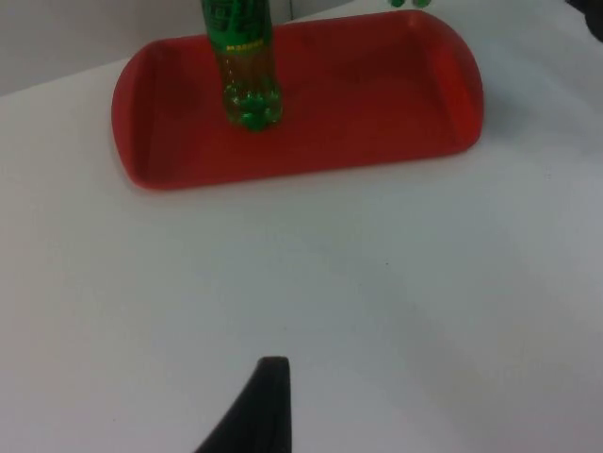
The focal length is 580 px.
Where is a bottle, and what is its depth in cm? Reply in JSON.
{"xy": [239, 24], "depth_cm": 51.4}
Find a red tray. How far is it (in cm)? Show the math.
Position in the image: (382, 89)
Edges: (112, 121), (479, 76)
Span in the image = sqrt((479 - 112)^2 + (121 - 76)^2) = 370 px
Real span ≈ 38.3 cm
Distance = focal length * real span / span in the image = 580 * 38.3 / 370 = 60.0 cm
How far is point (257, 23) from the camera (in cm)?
52.2
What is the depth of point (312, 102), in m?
0.638
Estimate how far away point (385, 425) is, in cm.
40.6
